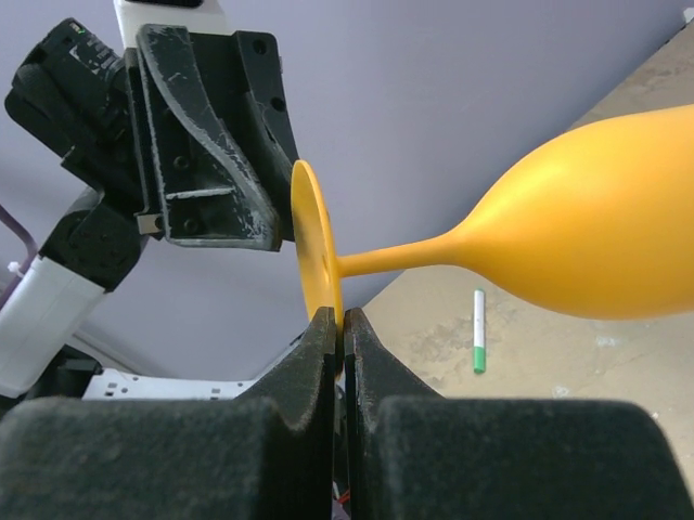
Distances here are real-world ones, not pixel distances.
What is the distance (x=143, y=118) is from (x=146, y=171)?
26mm

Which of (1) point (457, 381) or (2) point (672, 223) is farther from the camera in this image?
(1) point (457, 381)

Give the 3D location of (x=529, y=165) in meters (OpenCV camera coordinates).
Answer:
(0.065, -0.034, 0.169)

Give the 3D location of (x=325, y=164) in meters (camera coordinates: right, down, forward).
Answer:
(-0.031, -0.140, 0.694)

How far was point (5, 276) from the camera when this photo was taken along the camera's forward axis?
2.152ft

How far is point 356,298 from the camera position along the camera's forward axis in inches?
31.82

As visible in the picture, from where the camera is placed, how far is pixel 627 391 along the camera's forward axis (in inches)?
16.82

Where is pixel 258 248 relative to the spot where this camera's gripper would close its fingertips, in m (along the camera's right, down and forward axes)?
(-0.033, -0.022, 0.037)

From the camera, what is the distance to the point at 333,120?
0.668m

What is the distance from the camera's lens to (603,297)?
0.506 feet

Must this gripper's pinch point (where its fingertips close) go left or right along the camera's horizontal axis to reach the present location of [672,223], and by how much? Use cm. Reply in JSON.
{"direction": "right", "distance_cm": 10.2}

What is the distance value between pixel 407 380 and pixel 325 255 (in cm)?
6.3

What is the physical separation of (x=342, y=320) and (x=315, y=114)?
572mm

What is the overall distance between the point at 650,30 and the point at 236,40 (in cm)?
77.2

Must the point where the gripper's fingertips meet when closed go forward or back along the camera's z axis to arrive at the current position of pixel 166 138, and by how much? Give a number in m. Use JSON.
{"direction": "forward", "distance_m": 0.069}

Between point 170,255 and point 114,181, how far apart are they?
409mm

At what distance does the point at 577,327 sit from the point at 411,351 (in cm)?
21.7

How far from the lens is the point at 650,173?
14.6 centimetres

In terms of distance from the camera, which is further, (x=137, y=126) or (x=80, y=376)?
(x=80, y=376)

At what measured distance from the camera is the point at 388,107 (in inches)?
26.83

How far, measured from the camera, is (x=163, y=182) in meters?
0.220

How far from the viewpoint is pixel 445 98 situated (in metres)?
0.697

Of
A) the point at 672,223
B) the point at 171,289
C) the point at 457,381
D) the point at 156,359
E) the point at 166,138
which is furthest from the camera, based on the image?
the point at 156,359

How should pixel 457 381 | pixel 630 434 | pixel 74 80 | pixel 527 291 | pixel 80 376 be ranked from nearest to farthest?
pixel 630 434 < pixel 527 291 < pixel 74 80 < pixel 80 376 < pixel 457 381

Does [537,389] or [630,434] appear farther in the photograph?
[537,389]

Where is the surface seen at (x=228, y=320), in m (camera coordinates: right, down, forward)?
(-0.195, 0.099, 0.770)

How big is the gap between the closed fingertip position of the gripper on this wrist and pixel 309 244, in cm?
3.1
